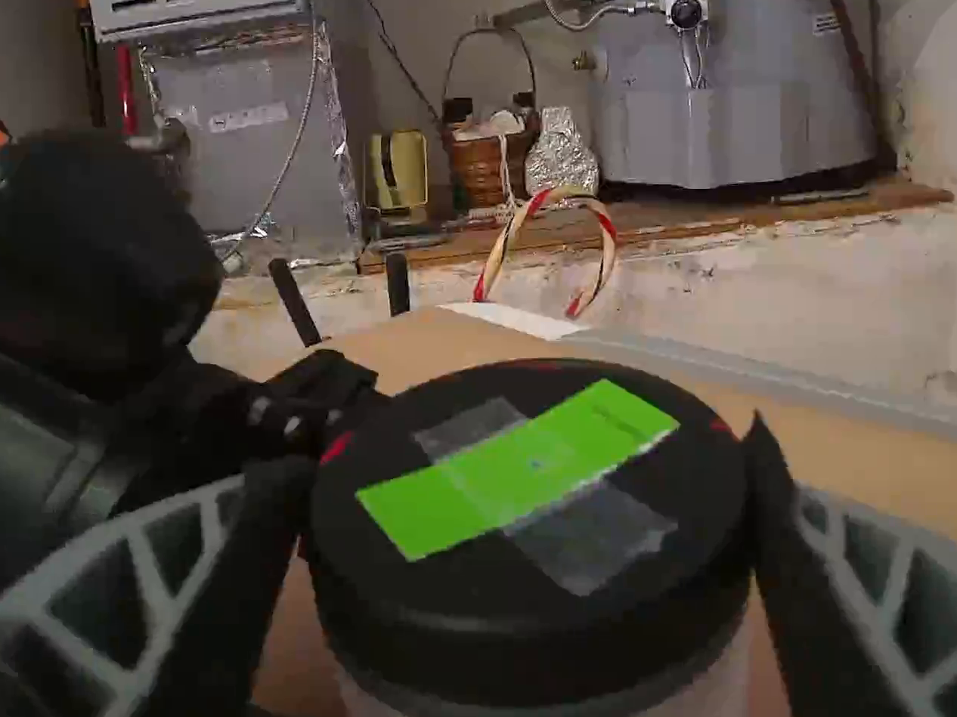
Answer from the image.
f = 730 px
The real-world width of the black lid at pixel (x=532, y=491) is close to 5.9 centimeters.
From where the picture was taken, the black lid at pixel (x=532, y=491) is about 10.4 centimeters away.
